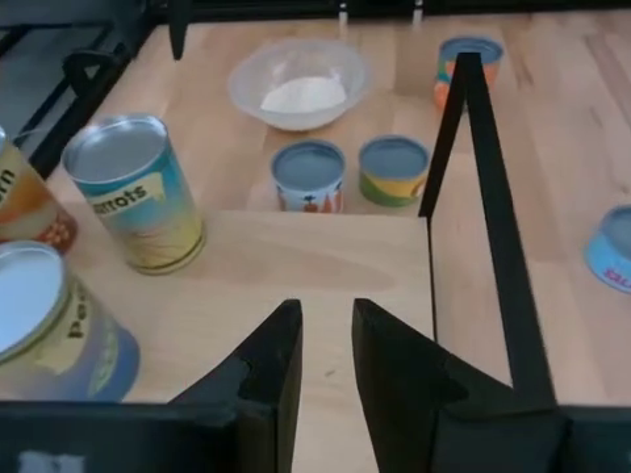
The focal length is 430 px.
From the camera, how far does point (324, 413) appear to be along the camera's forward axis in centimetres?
24.8

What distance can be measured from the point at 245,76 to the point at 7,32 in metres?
3.244

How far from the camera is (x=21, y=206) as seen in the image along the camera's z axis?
0.284 metres

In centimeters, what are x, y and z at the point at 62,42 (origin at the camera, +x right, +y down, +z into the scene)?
(-160.1, -122.7, 257.1)

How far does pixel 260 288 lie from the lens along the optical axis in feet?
0.995

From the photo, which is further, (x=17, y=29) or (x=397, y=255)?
(x=17, y=29)

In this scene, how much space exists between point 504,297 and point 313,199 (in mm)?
229

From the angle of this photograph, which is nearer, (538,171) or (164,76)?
(538,171)

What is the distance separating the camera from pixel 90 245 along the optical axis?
337mm

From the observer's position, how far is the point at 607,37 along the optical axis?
566mm

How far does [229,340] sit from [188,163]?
0.822 ft

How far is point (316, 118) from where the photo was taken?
1.454 ft

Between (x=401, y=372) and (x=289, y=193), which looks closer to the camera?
(x=401, y=372)

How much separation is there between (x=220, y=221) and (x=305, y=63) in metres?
0.268

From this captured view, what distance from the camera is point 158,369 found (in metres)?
0.269

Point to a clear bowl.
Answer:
(297, 82)

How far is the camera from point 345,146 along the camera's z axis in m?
0.462

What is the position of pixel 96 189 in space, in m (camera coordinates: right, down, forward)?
(-0.130, -0.028, 0.243)
